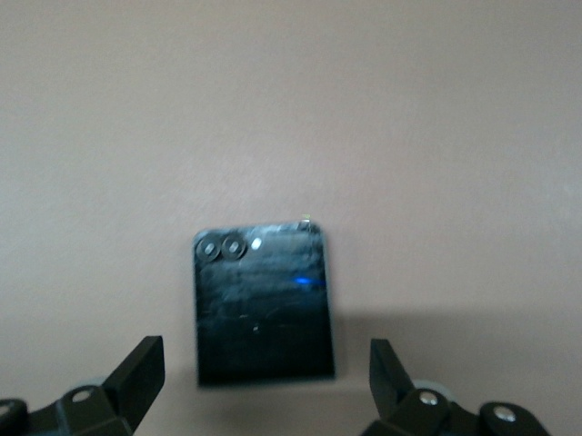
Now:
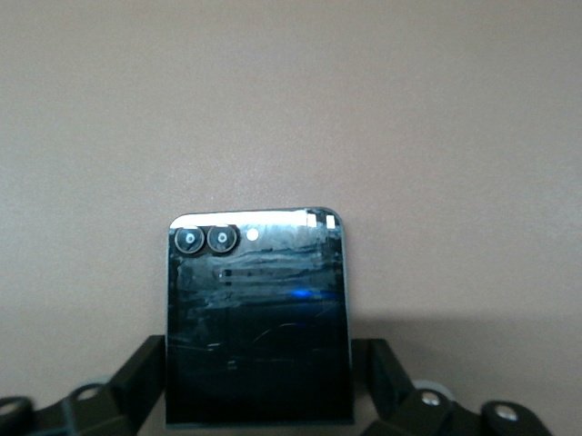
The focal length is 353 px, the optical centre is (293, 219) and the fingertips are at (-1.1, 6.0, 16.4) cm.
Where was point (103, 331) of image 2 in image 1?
[142, 321]
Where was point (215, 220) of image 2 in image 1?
[227, 232]
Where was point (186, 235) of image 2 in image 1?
[206, 246]
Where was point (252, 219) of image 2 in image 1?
[256, 230]
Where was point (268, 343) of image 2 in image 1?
[270, 326]
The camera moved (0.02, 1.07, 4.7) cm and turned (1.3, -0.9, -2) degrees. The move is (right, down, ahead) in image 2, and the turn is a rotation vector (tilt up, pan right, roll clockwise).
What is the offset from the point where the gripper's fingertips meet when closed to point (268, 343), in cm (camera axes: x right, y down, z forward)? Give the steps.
In image 1: (270, 326)
Lens distortion: small
Corrected for the turn = (270, 326) rotated by (-1.3, 0.9, 2) degrees = (272, 334)
Disparity in y = 334 - 343 = -9 px, too small to triangulate
Estimated depth ~ 13.6 cm
Right of the camera = (x - centre x) * depth / focal length = (268 - 293) * 13.6 / 353 = -1.0 cm
Down from the camera = (y - centre y) * depth / focal length = (343 - 219) * 13.6 / 353 = 4.8 cm
From the fingertips = (right, down, depth) - fingertips = (-1.0, 4.8, 13.6) - (-1.1, 6.0, 16.4) = (0.1, -1.2, -2.8) cm
Would the fingertips close on that exact spot? maybe
